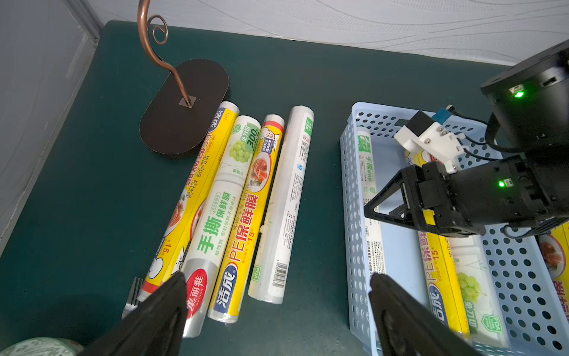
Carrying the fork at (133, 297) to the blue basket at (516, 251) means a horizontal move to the right in the frame.
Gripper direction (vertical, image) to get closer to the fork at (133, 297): down.
